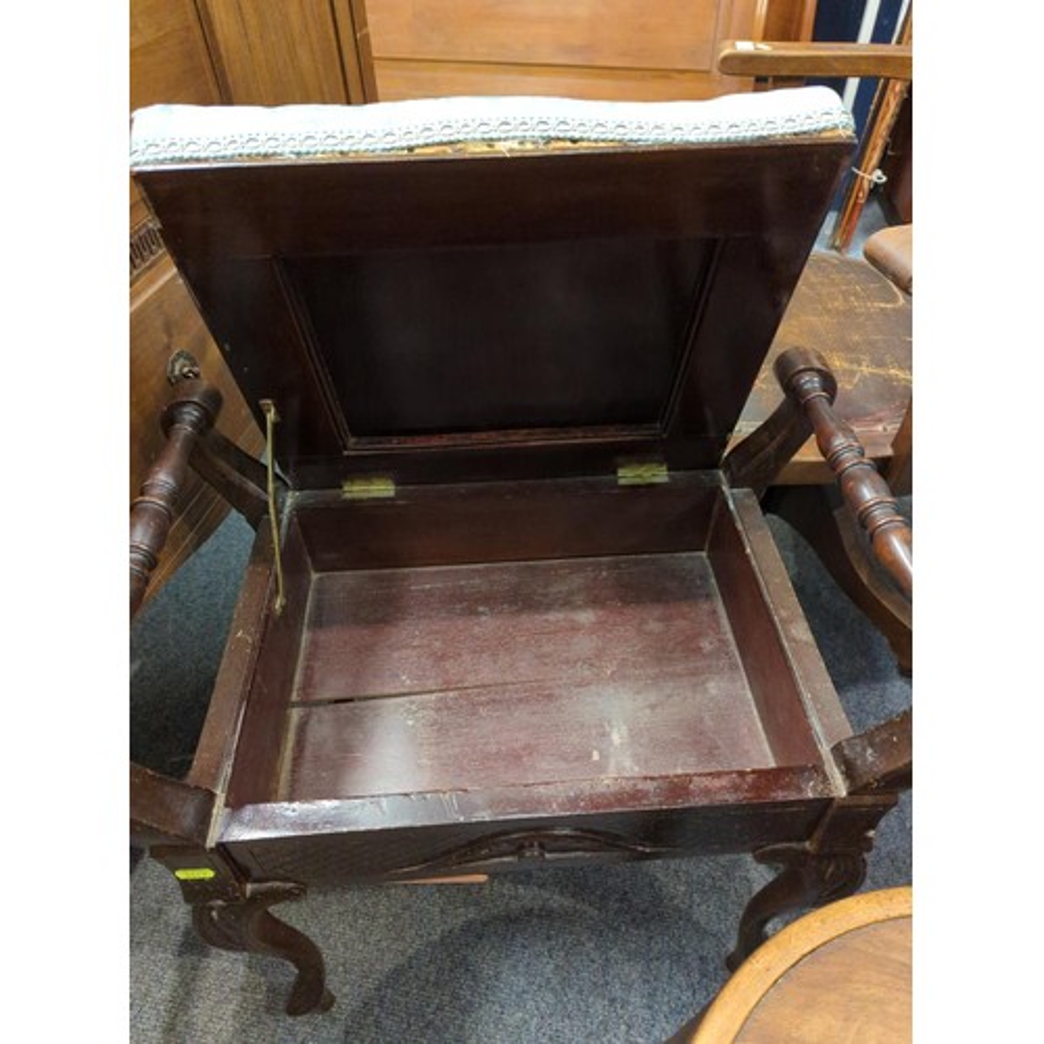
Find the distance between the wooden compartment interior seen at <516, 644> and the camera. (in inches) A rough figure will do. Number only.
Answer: 40
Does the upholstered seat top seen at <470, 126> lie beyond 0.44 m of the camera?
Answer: yes
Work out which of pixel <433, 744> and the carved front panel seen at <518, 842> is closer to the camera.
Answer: carved front panel seen at <518, 842>
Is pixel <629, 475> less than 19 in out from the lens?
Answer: no
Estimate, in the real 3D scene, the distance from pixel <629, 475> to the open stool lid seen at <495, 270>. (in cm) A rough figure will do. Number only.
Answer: 28
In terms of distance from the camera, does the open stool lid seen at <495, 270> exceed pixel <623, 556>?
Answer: no
